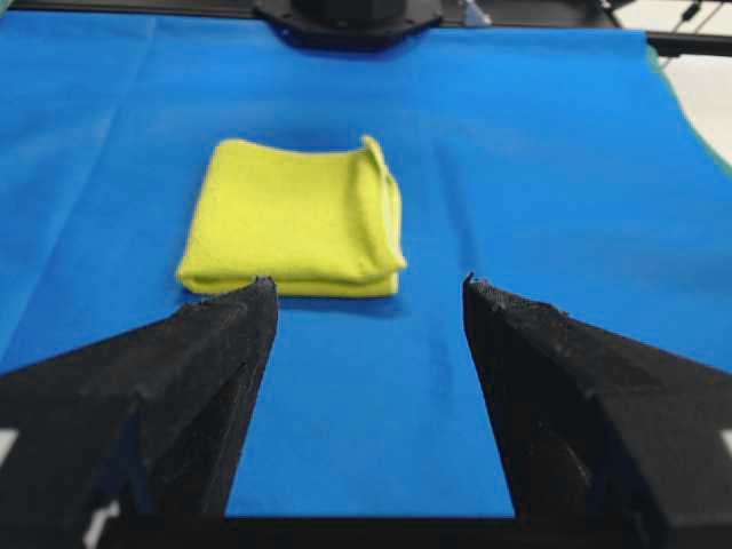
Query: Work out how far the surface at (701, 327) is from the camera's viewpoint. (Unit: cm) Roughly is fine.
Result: Looks like 47 centimetres.
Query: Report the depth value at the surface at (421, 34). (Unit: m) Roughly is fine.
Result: It's roughly 0.78 metres from the lens.
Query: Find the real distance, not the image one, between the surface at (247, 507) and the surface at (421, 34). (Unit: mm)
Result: My estimate is 571 millimetres.
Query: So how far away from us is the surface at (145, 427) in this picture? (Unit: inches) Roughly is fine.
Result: I'd say 4 inches.
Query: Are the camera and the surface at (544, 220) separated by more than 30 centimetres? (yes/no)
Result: Yes.
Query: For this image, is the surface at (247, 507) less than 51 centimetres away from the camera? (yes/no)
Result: Yes.
